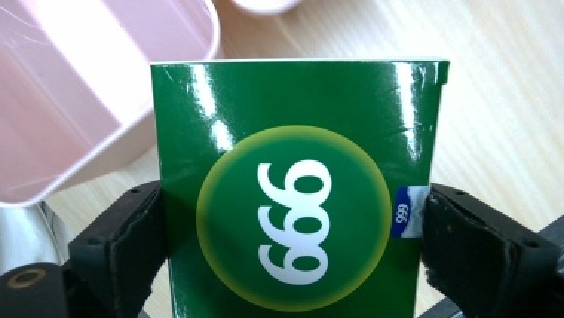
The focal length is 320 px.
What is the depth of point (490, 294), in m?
0.066
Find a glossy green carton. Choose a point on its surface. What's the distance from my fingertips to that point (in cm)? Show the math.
Where the fingertips would meet: pixel (287, 196), depth ≈ 11.2 cm
Glossy green carton: pixel (296, 138), depth ≈ 8.2 cm
Forward = object depth - fingertip depth = 8.2 - 11.2 = -3.0 cm
Right of the fingertips ≈ 0.0 cm
Down from the fingertips ≈ -1.6 cm
Distance = √(forward² + right² + down²) = √((-3.0)² + 0.0² + (-1.6)²) = 3.4 cm
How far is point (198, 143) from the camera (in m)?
0.084
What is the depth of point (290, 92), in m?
0.080
